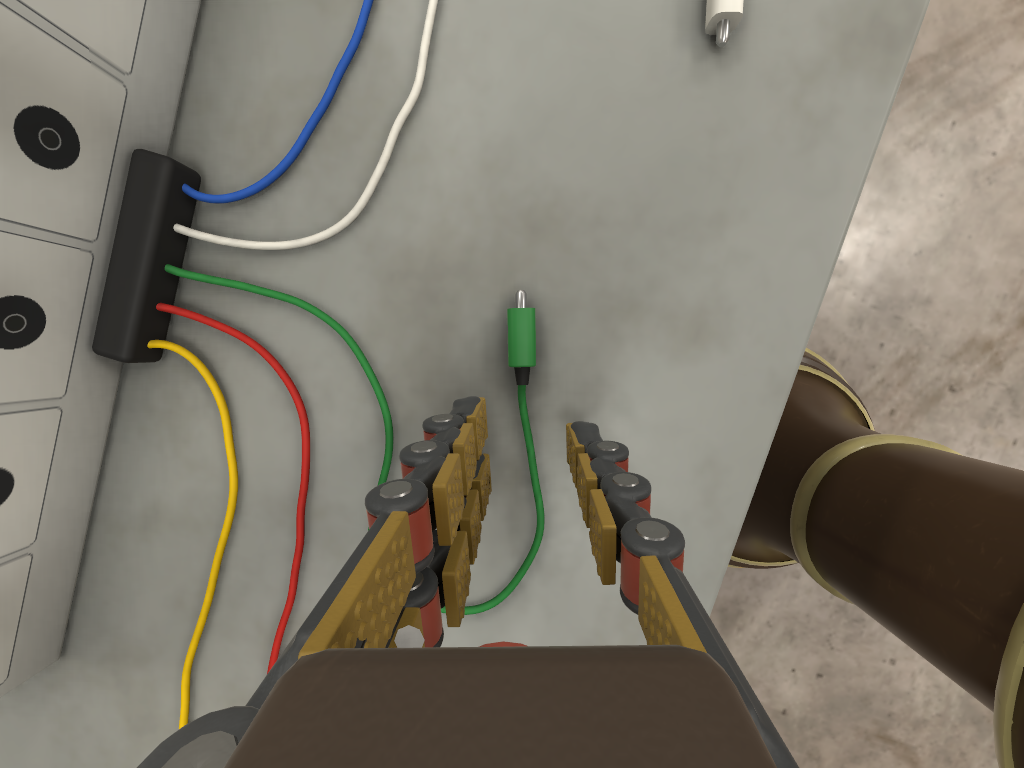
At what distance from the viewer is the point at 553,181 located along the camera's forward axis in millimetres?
208

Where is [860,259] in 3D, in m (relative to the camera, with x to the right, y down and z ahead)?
(0.859, -0.307, 1.042)

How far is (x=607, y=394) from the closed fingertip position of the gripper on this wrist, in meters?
0.070

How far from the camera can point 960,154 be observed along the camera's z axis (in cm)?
101.5

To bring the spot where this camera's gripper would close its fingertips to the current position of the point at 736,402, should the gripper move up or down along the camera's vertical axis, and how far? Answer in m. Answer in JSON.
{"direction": "up", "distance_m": 0.022}

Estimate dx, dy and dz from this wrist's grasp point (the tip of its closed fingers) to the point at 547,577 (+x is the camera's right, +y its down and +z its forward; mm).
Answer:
(13, 71, 58)

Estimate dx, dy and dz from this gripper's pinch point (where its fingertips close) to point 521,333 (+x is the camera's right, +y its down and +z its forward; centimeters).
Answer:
(-0.1, -5.5, 3.5)

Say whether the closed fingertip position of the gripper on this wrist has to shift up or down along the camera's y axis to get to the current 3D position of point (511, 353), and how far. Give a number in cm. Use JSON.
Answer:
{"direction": "up", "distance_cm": 4.6}

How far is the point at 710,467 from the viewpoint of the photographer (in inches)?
8.51

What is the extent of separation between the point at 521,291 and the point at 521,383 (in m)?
0.044

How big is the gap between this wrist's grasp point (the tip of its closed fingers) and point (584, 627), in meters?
0.120

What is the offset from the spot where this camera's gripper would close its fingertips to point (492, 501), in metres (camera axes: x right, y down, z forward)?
(-0.016, 0.030, 0.056)

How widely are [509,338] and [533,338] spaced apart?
0.038 ft

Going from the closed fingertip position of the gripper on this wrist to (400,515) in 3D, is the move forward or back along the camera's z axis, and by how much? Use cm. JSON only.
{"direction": "back", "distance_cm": 7.3}

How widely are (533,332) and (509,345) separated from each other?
1.3 cm

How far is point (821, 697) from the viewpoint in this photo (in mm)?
1133

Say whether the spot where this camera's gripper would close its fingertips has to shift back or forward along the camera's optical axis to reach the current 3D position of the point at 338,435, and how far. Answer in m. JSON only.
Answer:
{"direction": "forward", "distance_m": 0.056}

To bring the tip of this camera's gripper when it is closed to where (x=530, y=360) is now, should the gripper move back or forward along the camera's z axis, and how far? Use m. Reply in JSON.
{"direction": "forward", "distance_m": 0.036}

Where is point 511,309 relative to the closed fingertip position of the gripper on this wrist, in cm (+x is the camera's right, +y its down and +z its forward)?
(-0.6, -6.7, 3.5)

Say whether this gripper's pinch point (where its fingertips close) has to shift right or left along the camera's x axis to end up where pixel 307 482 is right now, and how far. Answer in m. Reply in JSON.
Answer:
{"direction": "left", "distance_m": 0.114}
